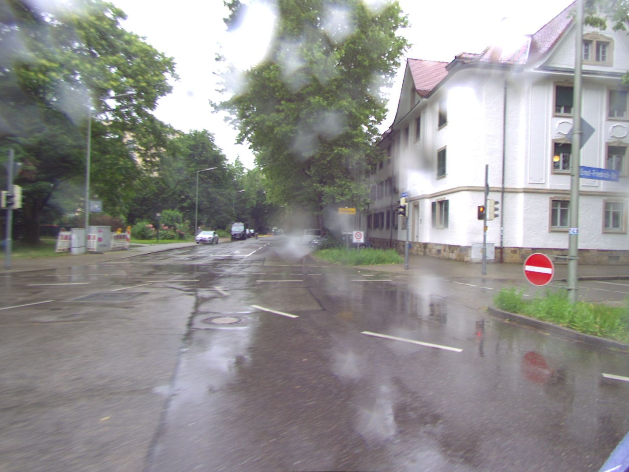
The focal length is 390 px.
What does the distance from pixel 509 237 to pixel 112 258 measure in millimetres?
20978

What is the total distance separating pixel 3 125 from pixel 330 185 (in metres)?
17.1

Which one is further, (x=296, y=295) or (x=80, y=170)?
(x=80, y=170)

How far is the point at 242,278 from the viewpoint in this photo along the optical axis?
12786 mm

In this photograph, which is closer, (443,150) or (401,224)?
(443,150)

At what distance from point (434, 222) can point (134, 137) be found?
19620 mm

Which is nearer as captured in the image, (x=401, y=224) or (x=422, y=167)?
(x=422, y=167)

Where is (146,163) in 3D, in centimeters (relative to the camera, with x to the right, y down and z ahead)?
(-1308, -549, 3113)

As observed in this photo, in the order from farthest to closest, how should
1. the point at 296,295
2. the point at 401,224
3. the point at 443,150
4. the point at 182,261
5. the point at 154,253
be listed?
1. the point at 401,224
2. the point at 154,253
3. the point at 443,150
4. the point at 182,261
5. the point at 296,295

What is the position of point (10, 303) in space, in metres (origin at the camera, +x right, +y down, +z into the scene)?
(-6.01, 1.29, 8.07)

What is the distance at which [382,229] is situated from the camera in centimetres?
3847

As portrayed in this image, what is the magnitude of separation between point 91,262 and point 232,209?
51.6 meters

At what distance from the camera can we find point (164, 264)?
17.4 meters

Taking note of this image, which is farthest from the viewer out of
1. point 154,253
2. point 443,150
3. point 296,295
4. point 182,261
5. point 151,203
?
point 151,203

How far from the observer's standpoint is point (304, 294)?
9528 mm

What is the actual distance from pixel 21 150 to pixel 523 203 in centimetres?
2486

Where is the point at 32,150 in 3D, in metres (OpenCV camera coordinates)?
(-14.12, -4.15, 20.27)

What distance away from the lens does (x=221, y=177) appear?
72.0 metres

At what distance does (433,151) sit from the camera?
24.7m

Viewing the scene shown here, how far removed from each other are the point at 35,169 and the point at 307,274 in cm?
1609

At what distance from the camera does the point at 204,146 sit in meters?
65.2

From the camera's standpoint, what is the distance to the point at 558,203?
20645mm

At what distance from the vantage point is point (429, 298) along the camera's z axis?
916 centimetres
